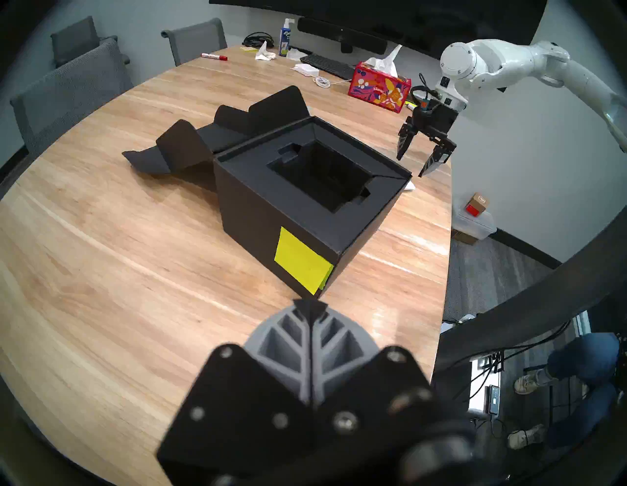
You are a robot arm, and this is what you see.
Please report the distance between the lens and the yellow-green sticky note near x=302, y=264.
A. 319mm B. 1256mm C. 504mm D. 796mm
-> A
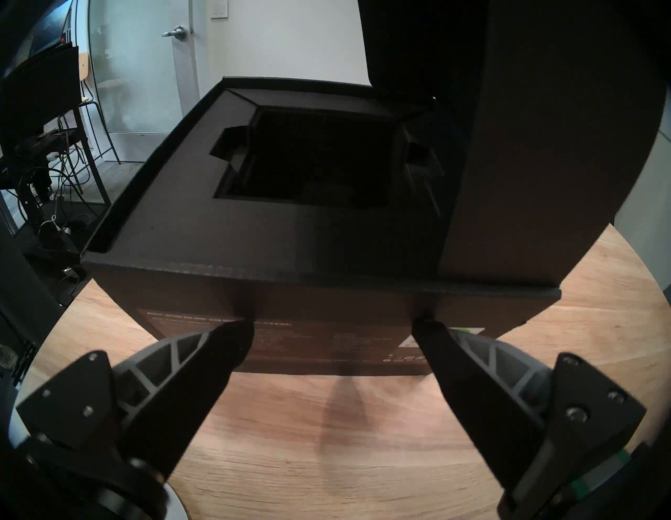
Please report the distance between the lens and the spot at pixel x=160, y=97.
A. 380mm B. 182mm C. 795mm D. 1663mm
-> D
